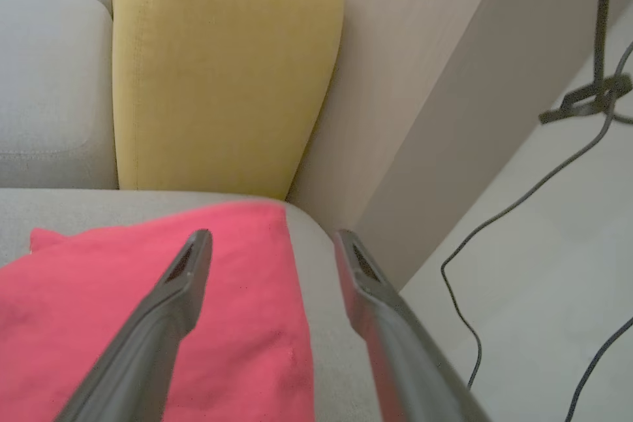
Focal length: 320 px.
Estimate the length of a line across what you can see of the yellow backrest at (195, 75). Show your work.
True size ~ 30.3 cm
Opposite edges: (113, 75), (330, 75)
Apparent size = 330 - 113 = 217 px
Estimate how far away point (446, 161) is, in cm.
47.1
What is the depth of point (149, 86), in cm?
40.9
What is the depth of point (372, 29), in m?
0.41
